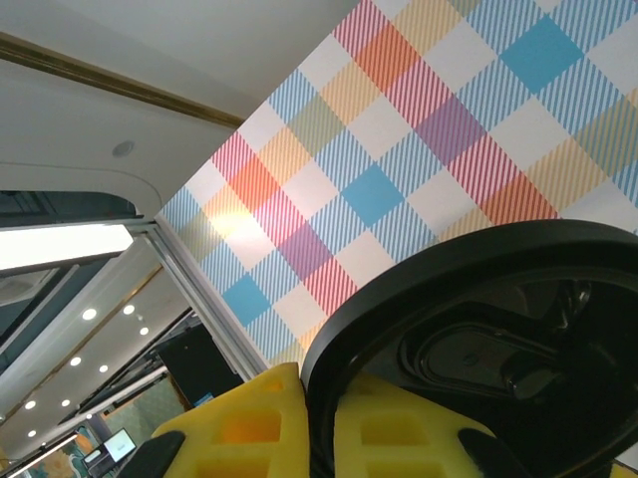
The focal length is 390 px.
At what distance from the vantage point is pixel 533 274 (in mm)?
69

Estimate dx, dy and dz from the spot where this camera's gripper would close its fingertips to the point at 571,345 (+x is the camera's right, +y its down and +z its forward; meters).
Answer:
(0.065, -0.008, 0.008)

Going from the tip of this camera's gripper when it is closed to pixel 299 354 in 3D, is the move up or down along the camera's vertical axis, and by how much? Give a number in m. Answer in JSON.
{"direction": "down", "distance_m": 0.200}

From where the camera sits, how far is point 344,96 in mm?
725

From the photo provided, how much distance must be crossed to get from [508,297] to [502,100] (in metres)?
0.656

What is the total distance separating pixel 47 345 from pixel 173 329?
1417 millimetres

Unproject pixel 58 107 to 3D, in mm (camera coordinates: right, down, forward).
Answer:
(-1207, -629, 1829)

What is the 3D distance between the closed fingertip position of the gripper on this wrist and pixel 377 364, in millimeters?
15

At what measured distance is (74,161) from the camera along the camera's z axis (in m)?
2.208

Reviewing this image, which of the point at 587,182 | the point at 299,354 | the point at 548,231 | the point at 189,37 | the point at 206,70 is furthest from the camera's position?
the point at 206,70

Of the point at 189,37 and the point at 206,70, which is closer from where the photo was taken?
the point at 189,37

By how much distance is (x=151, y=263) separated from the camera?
421.2 cm

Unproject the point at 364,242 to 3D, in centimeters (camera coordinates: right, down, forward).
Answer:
(9.4, 0.4, 74.2)

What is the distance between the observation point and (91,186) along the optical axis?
8.226 ft

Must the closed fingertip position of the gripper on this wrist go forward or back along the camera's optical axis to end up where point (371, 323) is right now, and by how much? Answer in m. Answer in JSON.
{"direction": "back", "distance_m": 0.022}

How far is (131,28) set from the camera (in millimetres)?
1744

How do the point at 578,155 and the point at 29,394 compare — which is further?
the point at 29,394

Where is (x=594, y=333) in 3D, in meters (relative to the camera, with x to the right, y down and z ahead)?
(0.070, 0.023, 0.097)

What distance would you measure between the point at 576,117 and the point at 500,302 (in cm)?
66.7

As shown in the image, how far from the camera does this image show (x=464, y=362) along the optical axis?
101 millimetres

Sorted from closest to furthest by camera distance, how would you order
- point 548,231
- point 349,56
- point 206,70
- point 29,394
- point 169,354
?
point 548,231, point 349,56, point 169,354, point 206,70, point 29,394

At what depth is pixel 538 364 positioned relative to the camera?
0.103 meters

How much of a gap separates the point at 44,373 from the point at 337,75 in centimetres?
513.3

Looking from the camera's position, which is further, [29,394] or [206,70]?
[29,394]

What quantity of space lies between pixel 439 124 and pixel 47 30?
163.7 centimetres

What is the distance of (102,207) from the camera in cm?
334.1

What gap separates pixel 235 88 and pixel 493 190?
2347mm
